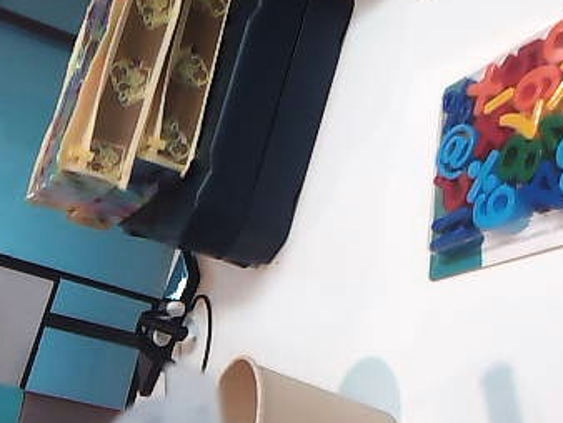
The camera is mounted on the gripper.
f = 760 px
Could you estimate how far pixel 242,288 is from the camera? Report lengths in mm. 722 millimeters.
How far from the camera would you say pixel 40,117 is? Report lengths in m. 3.017 meters.
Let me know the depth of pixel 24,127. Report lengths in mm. 2989 millimeters.
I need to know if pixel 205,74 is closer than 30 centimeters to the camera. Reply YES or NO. NO.
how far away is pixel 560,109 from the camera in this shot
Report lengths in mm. 367 millimeters.
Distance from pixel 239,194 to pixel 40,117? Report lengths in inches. 101.8 inches.
